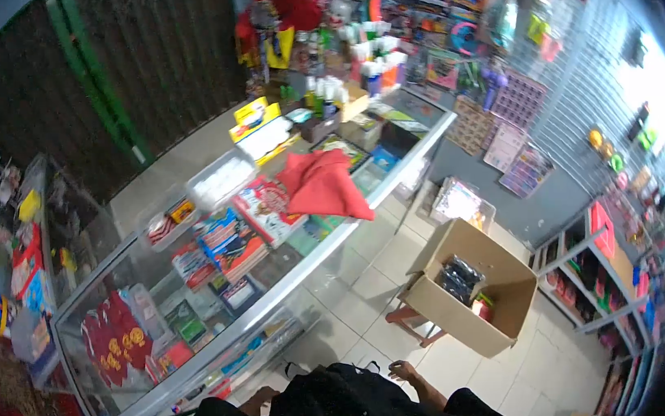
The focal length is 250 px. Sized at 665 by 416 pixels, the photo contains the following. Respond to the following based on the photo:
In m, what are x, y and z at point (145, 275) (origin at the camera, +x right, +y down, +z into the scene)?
(-1.290, 0.483, 1.344)

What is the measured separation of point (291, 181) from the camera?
1.999 ft

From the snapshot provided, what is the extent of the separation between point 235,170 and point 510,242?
1937 millimetres

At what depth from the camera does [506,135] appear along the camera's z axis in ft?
4.008

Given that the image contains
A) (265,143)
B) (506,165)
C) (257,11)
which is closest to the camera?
(265,143)

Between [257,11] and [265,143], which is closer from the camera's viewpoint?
[265,143]

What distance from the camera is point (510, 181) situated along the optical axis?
1400 mm

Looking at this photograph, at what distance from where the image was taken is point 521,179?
1.347 m

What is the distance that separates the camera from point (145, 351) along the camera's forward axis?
454mm

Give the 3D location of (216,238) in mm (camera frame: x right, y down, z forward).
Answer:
(-331, 87, 659)

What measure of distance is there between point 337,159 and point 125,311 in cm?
73.4

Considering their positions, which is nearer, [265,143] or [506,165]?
[265,143]

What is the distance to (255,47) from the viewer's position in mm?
1800

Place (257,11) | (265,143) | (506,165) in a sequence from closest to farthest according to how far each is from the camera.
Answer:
1. (265,143)
2. (506,165)
3. (257,11)

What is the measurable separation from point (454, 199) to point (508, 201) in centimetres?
43.7

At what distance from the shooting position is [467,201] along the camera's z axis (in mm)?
1680

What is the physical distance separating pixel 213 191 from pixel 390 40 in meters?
0.727

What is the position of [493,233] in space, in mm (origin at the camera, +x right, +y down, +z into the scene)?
(1206, 188, 1587)

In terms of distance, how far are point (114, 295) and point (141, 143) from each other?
6.544 ft

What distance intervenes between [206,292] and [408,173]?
1.692 meters

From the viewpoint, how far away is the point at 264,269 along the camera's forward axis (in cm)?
89.1

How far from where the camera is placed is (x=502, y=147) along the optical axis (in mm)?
1287
